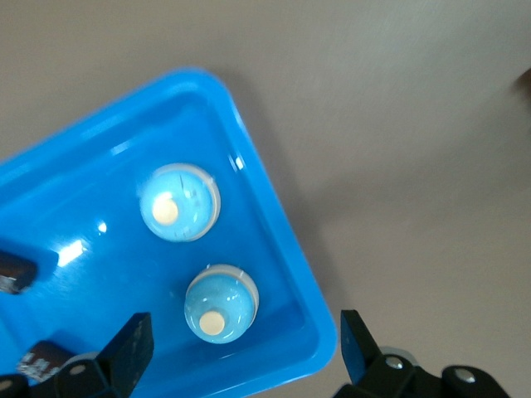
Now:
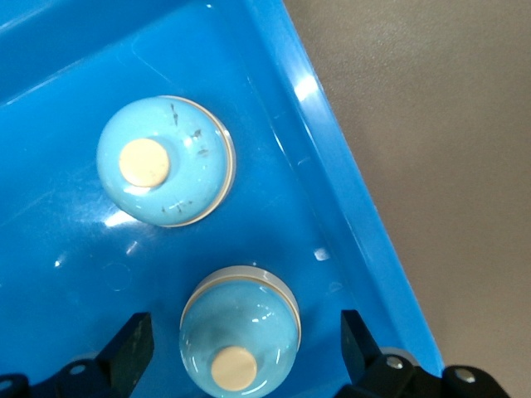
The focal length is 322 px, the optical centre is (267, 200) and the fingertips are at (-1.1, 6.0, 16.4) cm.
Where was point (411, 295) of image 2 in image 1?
[318, 291]
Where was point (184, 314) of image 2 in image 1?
[188, 291]
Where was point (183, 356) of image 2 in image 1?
[186, 316]
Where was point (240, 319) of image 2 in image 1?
[217, 297]
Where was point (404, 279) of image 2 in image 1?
[314, 281]
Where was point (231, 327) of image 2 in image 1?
[212, 301]
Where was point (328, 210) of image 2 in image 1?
[271, 234]
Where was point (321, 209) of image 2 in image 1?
[269, 232]
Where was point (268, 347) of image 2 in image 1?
[232, 312]
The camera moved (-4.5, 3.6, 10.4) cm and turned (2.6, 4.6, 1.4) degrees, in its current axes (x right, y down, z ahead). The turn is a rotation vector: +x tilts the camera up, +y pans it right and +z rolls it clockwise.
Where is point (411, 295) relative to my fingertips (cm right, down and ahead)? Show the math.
Same point in image 1: (318, 291)
Lens distortion: small
With the camera's turn undone = (318, 291) rotated by (-2.6, -4.6, -1.4) degrees = (295, 305)
Parallax in x = 295 - 411 = -116 px
Pixels from centre = 295 - 267 = 28 px
Depth = (focal length · move right - pixels from centre · move ahead) / parallax = (322 · (-4.5) - 28 · 10.4) / (-116) = (-1449 - 291.2) / (-116) = -1740.2 / (-116) = 15.0 cm
Right of the camera = (x - centre x) · depth / focal length = (411 - 267) · 15.0 / 322 = 6.7 cm
Down from the camera = (y - centre y) · depth / focal length = (295 - 200) · 15.0 / 322 = 4.4 cm
From the fingertips = (right, down, depth) - fingertips = (6.7, 4.4, 15.0) - (-1.1, 6.0, 16.4) = (7.8, -1.6, -1.4) cm
Between the fingers? no
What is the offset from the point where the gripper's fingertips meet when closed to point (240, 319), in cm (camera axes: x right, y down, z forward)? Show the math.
Same point in image 1: (217, 297)
Lens distortion: small
With the camera's turn undone = (217, 297) rotated by (-2.6, -4.6, -1.4) degrees = (192, 316)
Parallax in x = 192 - 240 = -48 px
Pixels from centre = 192 - 267 = -75 px
Depth = (focal length · move right - pixels from centre · move ahead) / parallax = (322 · (-4.5) - (-75) · 10.4) / (-48) = (-1449 - (-780)) / (-48) = -669 / (-48) = 13.9 cm
Right of the camera = (x - centre x) · depth / focal length = (240 - 267) · 13.9 / 322 = -1.2 cm
Down from the camera = (y - centre y) · depth / focal length = (319 - 200) · 13.9 / 322 = 5.1 cm
From the fingertips = (right, down, depth) - fingertips = (-1.2, 5.1, 13.9) - (-1.1, 6.0, 16.4) = (-0.1, -0.9, -2.5) cm
Between the fingers? maybe
